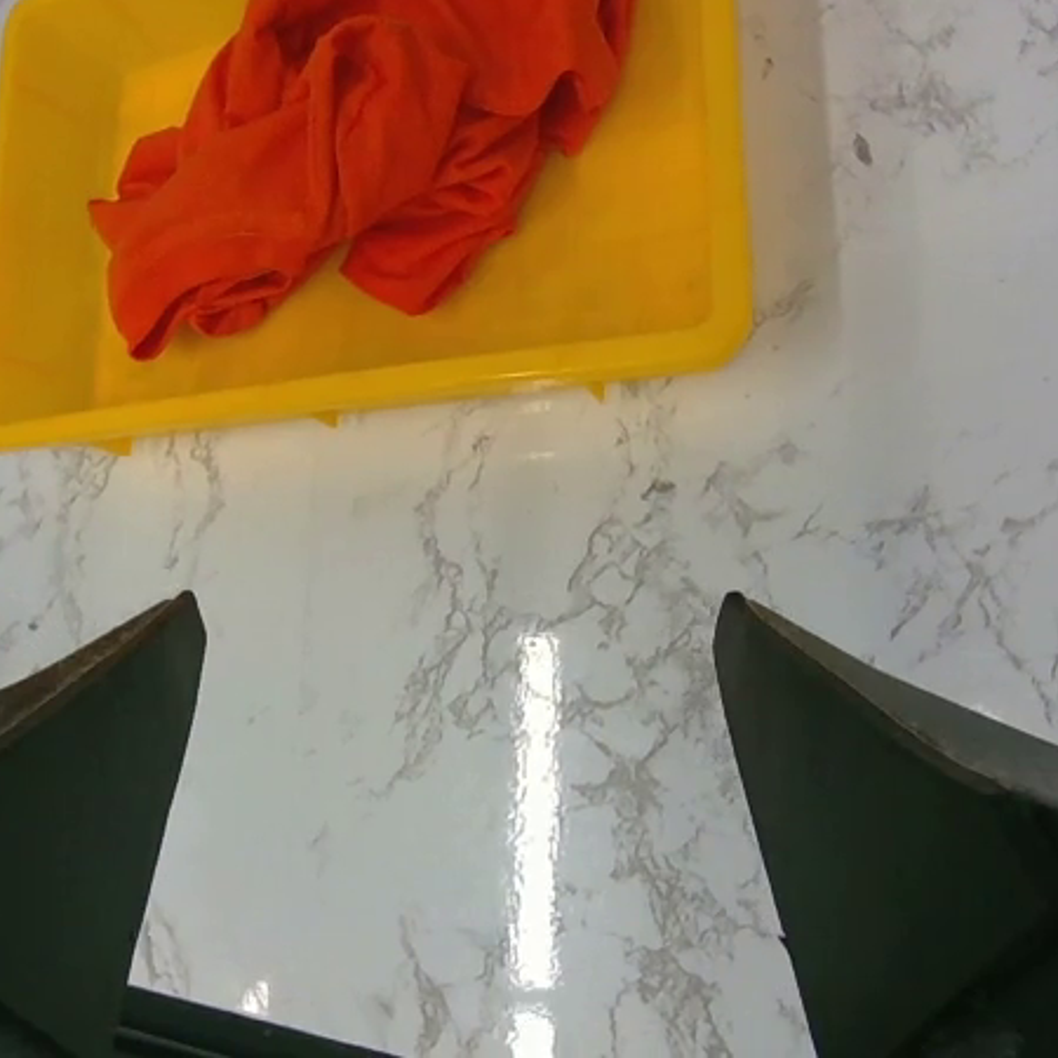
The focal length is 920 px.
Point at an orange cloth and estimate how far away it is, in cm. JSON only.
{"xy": [393, 88], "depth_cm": 33.1}
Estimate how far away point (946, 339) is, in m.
0.32
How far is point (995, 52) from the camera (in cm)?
33.3
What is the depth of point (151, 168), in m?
0.45
